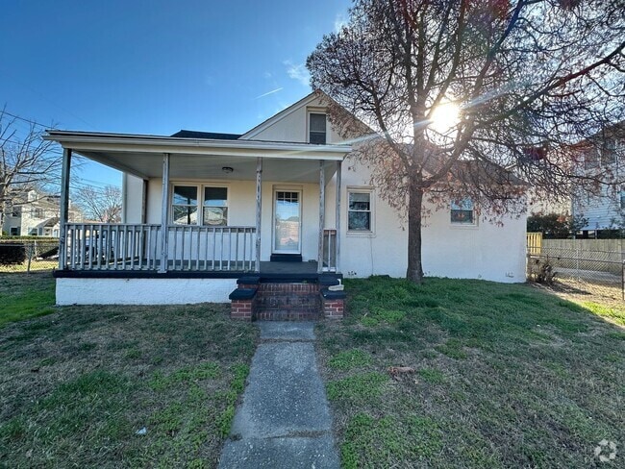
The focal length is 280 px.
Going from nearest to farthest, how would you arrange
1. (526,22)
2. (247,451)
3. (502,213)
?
1. (247,451)
2. (526,22)
3. (502,213)

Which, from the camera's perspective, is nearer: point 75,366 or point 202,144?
point 75,366

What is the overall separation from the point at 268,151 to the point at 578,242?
1716 cm

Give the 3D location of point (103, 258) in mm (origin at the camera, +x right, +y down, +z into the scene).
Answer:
(-4810, 542, 6500)

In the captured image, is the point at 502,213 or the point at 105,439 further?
the point at 502,213

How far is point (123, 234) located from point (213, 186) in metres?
3.24

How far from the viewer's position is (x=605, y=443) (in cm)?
212

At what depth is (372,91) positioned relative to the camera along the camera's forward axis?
663 cm

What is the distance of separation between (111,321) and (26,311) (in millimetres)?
1896

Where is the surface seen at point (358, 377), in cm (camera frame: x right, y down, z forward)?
(48, 151, 299)

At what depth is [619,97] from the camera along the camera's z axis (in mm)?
5344

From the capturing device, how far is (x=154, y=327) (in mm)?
4402

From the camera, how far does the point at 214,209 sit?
862 cm

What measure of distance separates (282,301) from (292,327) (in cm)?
92

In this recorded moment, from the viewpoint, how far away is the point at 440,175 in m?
6.45

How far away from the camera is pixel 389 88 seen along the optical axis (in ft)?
22.2

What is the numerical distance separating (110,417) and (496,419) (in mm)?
3180

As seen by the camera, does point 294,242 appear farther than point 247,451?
Yes

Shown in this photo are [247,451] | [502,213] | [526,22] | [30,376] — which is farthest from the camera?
[502,213]

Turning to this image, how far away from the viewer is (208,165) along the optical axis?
22.6 feet

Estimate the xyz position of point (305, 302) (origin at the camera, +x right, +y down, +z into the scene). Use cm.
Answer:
(-14, 133, 554)

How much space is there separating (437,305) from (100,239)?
22.4ft

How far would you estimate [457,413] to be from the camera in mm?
2422
